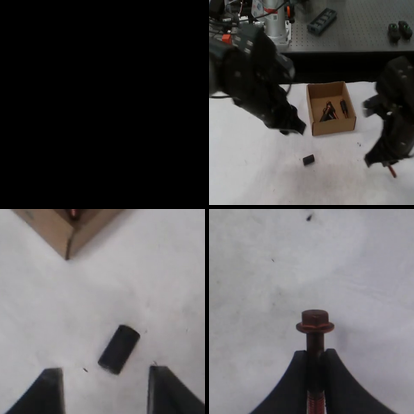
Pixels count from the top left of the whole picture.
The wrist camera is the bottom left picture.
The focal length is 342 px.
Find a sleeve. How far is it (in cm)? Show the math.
Pixel: (119, 348)
Edge pixels: (107, 370), (131, 328)
Apparent size = √((131 - 107)² + (370 - 328)²) = 48 px
Physical size ≈ 3.3 cm
Depth = focal length · physical size / apparent size = 342 · 3.3 / 48 = 23.5 cm
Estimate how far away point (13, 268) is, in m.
0.23
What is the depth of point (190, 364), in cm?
24.2
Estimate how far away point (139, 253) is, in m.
0.25
